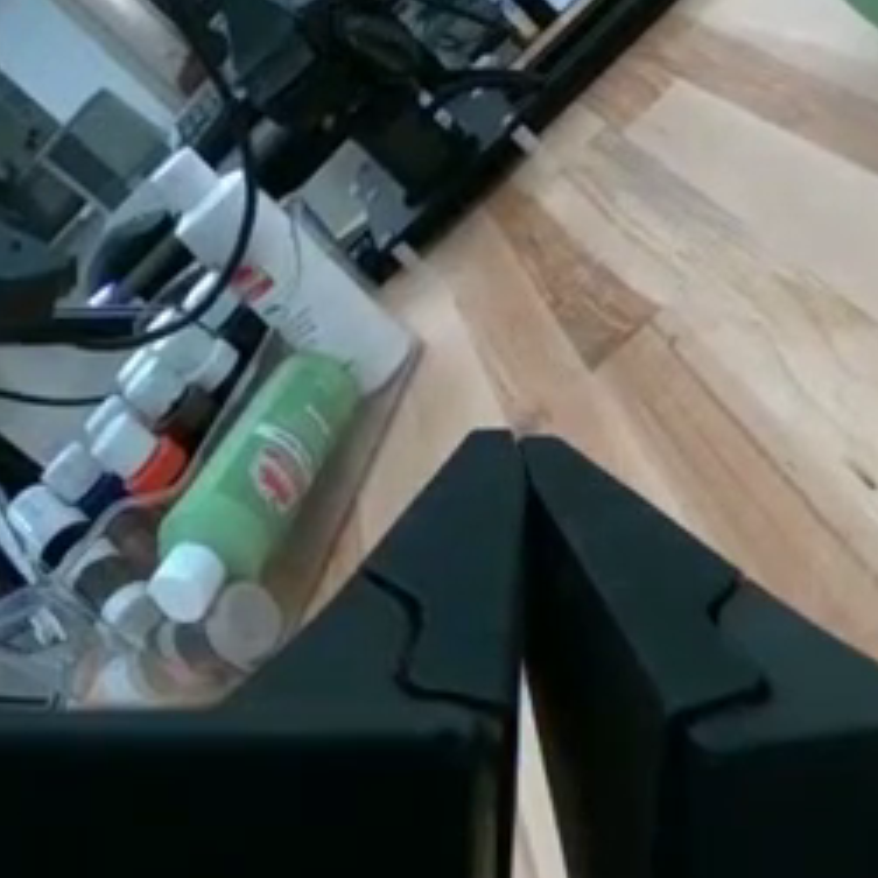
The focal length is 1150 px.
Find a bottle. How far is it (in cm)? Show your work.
Pixel: (229, 519)
Edge pixels: (208, 463), (293, 513)
Apparent span = √((293 − 208)² + (513 − 463)²) = 99 px
True span ≈ 4.8 cm
Depth = focal length × true span / apparent span = 1150 × 4.8 / 99 = 55.8 cm
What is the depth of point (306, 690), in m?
0.061
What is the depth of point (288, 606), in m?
0.532
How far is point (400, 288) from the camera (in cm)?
72.6
